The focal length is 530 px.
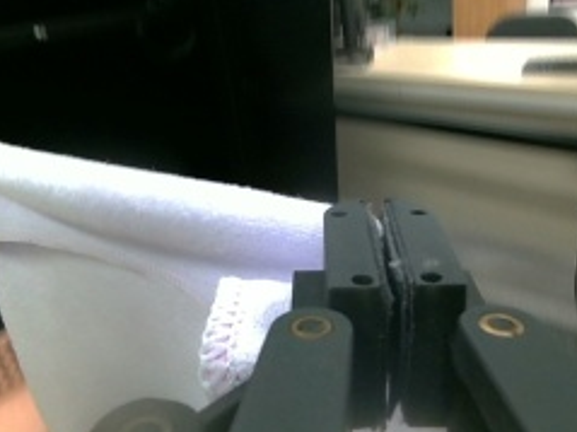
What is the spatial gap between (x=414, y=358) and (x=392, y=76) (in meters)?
1.535

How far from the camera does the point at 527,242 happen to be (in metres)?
1.479

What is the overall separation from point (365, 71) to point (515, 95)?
484 mm

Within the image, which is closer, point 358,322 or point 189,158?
point 358,322

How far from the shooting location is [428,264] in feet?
0.267

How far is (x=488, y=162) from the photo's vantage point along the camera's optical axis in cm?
145.2

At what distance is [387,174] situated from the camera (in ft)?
5.643

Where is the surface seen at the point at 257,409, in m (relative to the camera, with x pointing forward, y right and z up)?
(0.056, -0.003, -0.020)

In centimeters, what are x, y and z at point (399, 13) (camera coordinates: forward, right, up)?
(290.5, 63.1, 114.4)

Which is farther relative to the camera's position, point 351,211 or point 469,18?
point 469,18

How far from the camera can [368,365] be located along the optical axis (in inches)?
3.11

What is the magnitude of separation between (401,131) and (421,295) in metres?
1.582

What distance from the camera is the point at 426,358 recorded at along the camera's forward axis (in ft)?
0.254

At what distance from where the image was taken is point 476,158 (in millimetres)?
1468

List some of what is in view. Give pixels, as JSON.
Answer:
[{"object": "towel", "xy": [119, 237]}]

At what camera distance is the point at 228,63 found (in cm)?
130.9

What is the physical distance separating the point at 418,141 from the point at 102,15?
0.926 meters

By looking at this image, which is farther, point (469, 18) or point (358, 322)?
point (469, 18)
